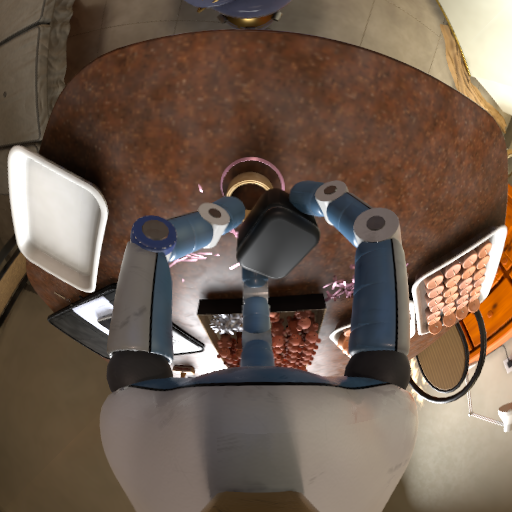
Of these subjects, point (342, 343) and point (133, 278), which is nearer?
point (133, 278)

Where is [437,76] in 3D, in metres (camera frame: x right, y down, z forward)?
(0.841, -0.831, 0.560)

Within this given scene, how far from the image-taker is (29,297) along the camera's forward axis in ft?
5.151

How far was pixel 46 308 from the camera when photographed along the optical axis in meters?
1.586

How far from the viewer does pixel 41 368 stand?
1184 mm

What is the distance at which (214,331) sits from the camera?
1.305ft

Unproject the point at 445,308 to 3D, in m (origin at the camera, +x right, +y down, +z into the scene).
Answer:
(0.394, 0.109, 0.346)

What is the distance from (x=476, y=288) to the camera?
0.306 meters

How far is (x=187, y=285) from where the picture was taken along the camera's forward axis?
12.17 inches

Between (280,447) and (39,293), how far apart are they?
0.609 metres

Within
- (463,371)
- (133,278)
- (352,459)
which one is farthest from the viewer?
(463,371)

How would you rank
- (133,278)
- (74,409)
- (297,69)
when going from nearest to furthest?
1. (133,278)
2. (297,69)
3. (74,409)

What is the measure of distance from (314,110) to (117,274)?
32.7 cm

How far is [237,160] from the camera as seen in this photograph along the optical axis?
0.188 metres

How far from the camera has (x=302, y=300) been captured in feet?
1.038

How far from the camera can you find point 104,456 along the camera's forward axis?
36.53 inches

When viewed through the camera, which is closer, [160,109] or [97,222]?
[160,109]

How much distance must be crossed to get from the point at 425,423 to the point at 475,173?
5.832ft

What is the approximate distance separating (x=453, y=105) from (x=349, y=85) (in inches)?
4.81

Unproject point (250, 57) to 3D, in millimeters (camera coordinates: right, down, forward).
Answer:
(-4, -151, 125)

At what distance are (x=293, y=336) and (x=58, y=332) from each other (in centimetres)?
234.0

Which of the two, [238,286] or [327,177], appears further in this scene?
[238,286]
